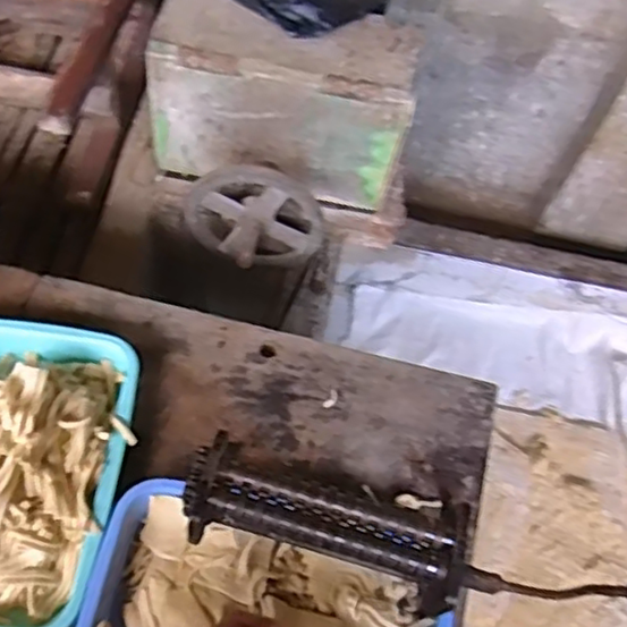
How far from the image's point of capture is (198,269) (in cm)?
124.3

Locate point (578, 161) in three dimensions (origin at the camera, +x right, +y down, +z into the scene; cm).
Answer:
(63.1, -35.7, 186.2)

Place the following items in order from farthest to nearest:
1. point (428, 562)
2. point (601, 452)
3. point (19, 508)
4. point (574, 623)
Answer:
point (601, 452)
point (574, 623)
point (19, 508)
point (428, 562)

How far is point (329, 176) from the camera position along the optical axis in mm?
1117

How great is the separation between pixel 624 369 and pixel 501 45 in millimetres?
791

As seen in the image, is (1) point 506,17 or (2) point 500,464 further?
(1) point 506,17

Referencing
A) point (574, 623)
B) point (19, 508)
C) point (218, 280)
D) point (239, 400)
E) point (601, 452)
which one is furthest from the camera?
point (601, 452)

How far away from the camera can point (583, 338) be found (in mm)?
1883

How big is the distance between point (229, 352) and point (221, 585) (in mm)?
265

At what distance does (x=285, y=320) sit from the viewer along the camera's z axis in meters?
1.296

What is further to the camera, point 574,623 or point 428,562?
point 574,623

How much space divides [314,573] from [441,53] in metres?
1.438

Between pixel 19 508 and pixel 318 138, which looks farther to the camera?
pixel 318 138

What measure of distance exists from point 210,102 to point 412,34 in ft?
0.924

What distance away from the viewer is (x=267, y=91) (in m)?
1.002

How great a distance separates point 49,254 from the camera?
4.210 feet

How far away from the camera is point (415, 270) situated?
1819mm

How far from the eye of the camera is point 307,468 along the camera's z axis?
743 millimetres

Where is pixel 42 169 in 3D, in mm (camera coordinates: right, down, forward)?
(-527, -277, 1423)

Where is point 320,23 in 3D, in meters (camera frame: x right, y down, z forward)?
(0.006, -0.364, 0.973)

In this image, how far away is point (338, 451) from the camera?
2.474 ft

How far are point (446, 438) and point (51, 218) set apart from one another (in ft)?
2.968

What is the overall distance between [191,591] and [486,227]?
170.9 cm
